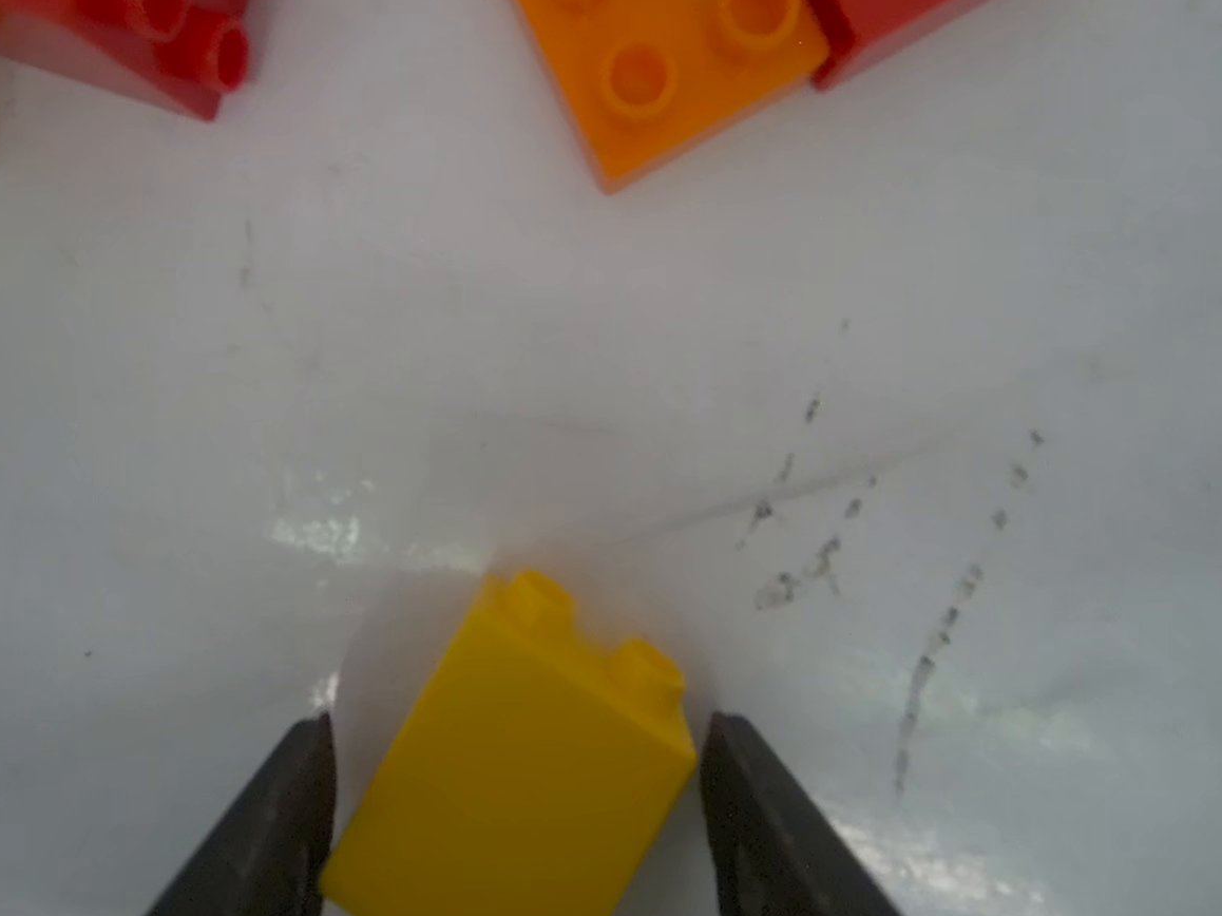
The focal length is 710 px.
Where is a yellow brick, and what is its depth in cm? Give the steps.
Location: (534, 775)
Opposite edges: (403, 727), (638, 864)
Apparent size = sqrt((638 - 403)^2 + (864 - 727)^2) = 272 px
Physical size: about 3.1 cm
Distance = focal length * physical size / apparent size = 710 * 3.1 / 272 = 8.1 cm
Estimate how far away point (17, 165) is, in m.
0.10
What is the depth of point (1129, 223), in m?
0.09
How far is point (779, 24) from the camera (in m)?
0.09
